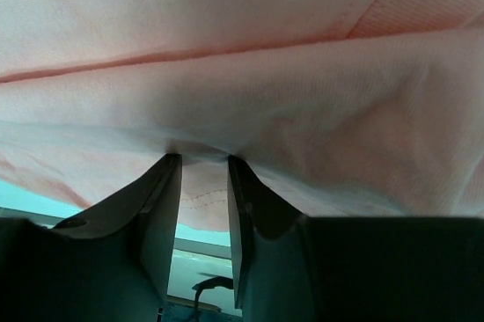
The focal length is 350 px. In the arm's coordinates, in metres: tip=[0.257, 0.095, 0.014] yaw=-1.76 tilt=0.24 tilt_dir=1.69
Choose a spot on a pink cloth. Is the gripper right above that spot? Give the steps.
Pink cloth: at (316, 42)
Where the gripper would land: (203, 161)
Offset right in the picture ≈ 0.031 m
Offset up in the picture ≈ 0.073 m
Picture right, in the arm's axes = (cos(yaw), sin(yaw)) = (cos(-1.76), sin(-1.76)) = (-0.188, -0.982)
Picture up, in the arm's axes = (-sin(yaw), cos(yaw)) = (0.982, -0.188)
Move = offset right · picture right + offset up · picture up = 0.031 · (-0.188, -0.982) + 0.073 · (0.982, -0.188) = (0.066, -0.044) m
Goal = tip + move = (0.257, 0.095) + (0.066, -0.044) = (0.323, 0.051) m
Distance to move = √(0.066² + (-0.044)²) = 0.079 m
Lined up (within 0.02 m)? 0.079 ≥ 0.02, so no
